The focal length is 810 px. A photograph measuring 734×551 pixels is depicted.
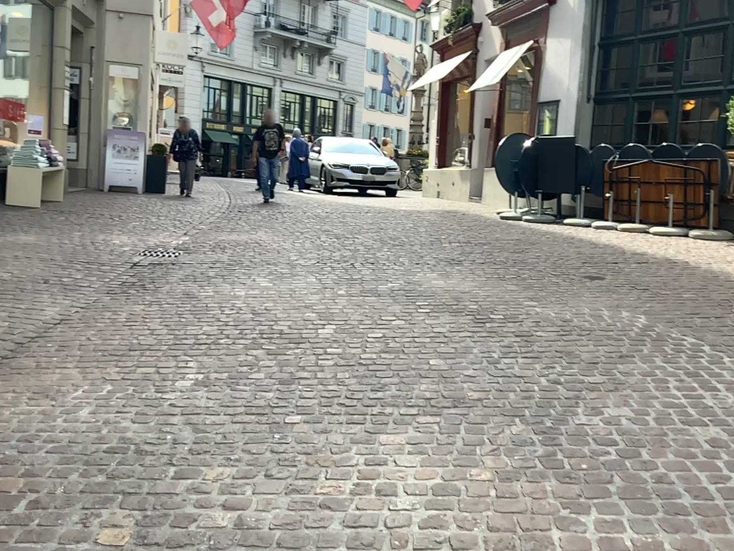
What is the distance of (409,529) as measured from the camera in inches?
98.8

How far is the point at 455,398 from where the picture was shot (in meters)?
3.68

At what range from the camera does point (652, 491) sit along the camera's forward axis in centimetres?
274

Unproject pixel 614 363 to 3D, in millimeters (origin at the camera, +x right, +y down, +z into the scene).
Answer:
(1280, 457, 4188)

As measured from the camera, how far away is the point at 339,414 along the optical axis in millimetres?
3482

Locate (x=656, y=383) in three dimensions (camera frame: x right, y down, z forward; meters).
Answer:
(1.38, 0.51, 3.84)

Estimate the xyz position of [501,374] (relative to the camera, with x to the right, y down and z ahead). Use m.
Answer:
(0.67, 0.49, 4.04)

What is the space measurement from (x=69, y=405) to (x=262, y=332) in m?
1.46

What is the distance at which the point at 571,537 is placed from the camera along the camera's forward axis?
2456 mm

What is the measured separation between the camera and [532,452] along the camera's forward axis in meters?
3.06

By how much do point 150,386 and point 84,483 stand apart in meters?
1.01

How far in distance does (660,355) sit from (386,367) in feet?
4.82

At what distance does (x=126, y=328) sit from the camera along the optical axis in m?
4.90

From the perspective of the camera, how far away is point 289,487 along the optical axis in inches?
110

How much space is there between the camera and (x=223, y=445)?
3.17 meters
